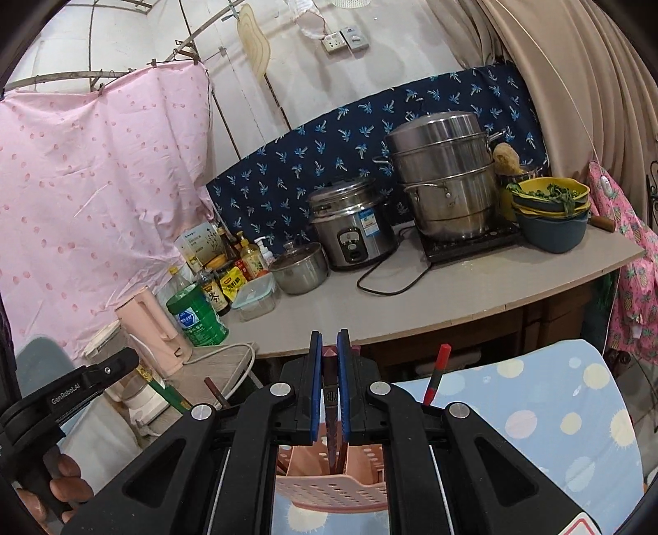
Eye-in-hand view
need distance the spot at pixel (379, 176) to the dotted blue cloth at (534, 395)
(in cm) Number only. 85.3
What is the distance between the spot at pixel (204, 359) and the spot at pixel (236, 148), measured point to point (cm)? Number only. 94.6
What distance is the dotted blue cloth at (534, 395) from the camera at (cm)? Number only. 24.6
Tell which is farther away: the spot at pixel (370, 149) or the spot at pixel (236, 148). spot at pixel (236, 148)
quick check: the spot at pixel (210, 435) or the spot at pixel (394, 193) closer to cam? spot at pixel (210, 435)
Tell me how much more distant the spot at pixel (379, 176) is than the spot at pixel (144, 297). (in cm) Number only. 39.0
